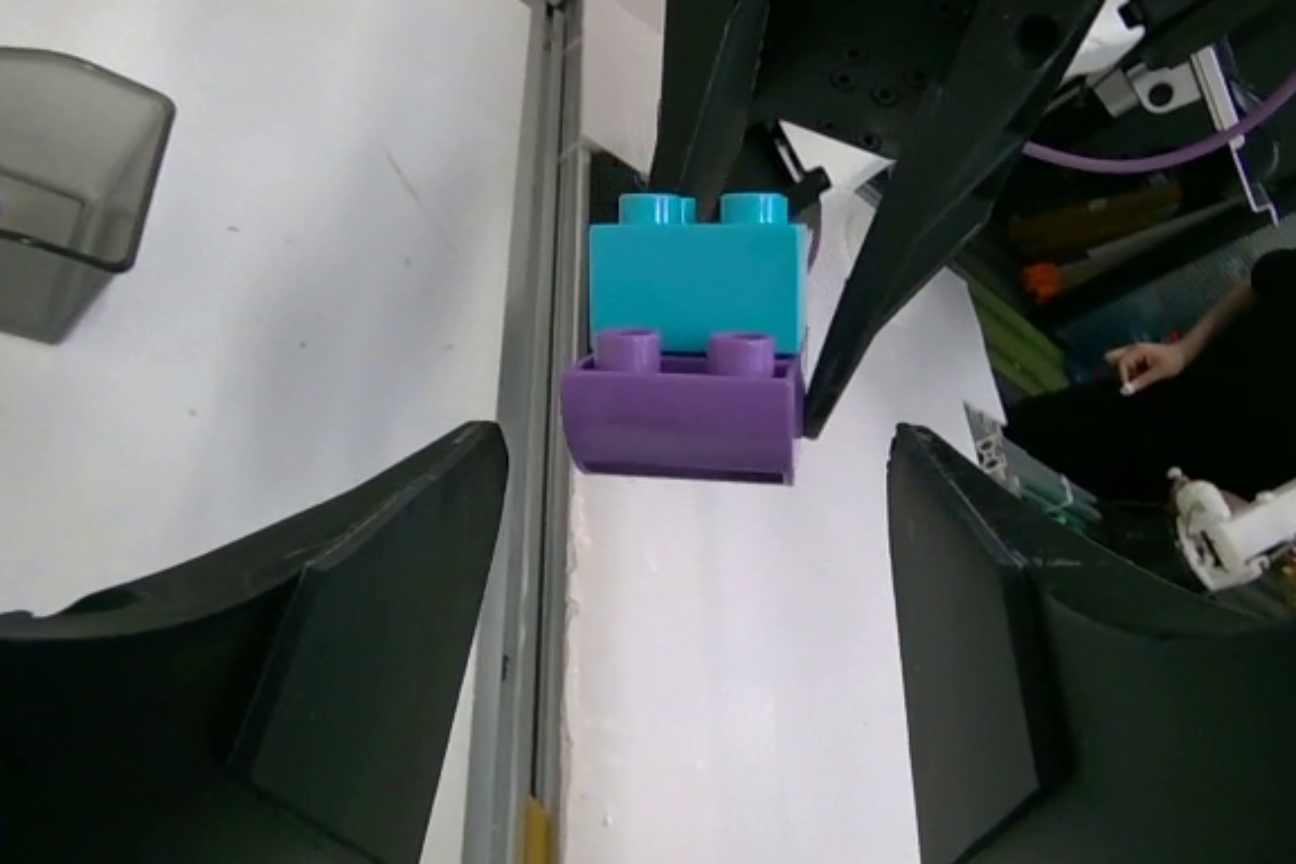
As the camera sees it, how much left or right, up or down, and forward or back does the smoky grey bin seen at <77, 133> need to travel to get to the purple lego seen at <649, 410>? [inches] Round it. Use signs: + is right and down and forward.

[+9, +3, -8]

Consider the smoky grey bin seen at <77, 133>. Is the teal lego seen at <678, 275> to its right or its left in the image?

right

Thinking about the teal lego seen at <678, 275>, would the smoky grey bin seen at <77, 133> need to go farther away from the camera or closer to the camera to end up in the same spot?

closer

